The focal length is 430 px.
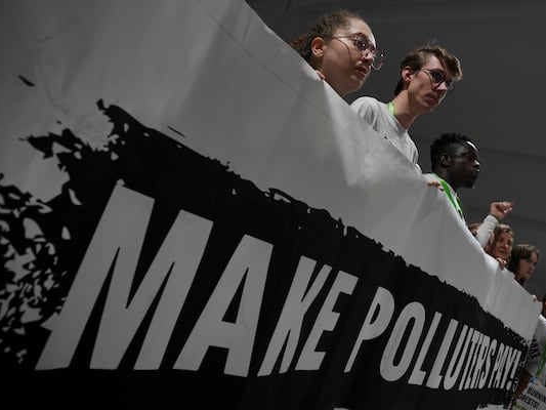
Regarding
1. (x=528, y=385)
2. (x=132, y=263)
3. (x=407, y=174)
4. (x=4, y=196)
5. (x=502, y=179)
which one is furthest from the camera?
(x=502, y=179)

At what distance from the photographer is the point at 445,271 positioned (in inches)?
49.9

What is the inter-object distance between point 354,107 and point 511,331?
1.45 m

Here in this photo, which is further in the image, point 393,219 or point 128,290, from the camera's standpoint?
point 393,219

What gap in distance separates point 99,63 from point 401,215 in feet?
2.52

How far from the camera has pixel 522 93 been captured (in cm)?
424

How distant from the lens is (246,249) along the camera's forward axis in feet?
2.17

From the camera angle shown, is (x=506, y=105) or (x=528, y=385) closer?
(x=528, y=385)

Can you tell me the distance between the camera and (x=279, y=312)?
0.74m

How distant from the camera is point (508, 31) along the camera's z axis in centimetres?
364

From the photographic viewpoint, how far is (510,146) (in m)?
5.11

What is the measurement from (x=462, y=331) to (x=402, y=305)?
1.72ft

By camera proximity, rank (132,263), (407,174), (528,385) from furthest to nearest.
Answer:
(528,385) → (407,174) → (132,263)

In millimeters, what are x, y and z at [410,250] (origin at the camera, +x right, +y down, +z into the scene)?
(349, 116, 1081)

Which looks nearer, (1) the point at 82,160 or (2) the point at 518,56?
(1) the point at 82,160

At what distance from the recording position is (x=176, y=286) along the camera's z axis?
0.57 metres

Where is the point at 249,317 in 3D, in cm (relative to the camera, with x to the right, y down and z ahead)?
(-4, 18, 69)

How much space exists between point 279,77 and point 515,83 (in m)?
4.33

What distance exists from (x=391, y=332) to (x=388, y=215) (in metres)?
0.31

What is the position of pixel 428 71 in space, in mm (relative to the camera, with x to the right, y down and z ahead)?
(553, -474, 1509)

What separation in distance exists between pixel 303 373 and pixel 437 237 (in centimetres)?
60

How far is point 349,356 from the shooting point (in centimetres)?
95

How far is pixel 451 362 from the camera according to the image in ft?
4.69
